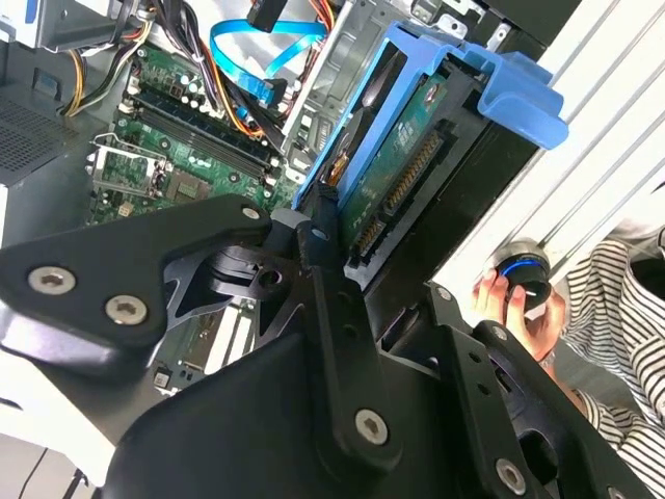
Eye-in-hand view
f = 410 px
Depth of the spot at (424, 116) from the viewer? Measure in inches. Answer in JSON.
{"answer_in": 4.6}
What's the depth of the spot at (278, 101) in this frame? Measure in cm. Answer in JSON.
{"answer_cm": 21.8}
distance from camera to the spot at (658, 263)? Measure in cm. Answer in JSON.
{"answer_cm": 71.0}
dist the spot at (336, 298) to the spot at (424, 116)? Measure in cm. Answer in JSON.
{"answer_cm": 6.2}
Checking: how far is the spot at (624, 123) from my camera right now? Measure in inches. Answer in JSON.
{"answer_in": 16.1}
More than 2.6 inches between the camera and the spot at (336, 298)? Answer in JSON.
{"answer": true}
